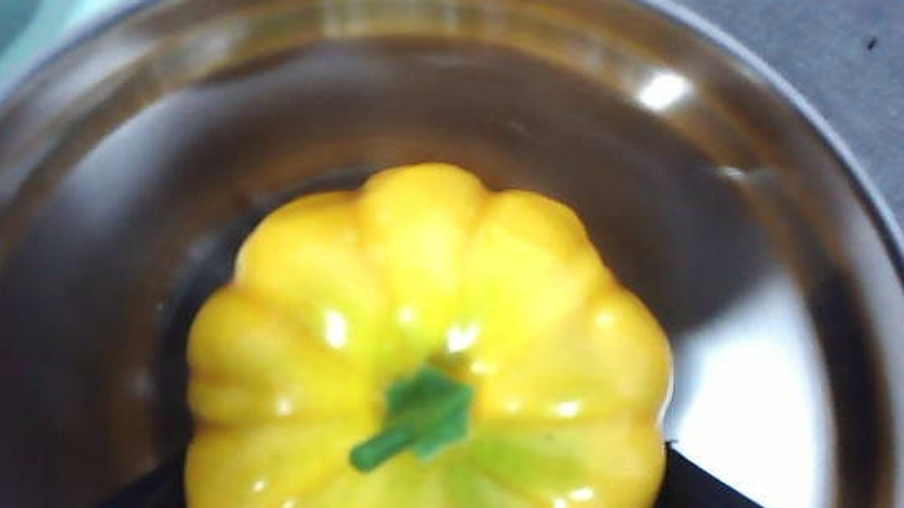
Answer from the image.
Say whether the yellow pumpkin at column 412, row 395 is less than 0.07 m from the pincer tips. Yes.
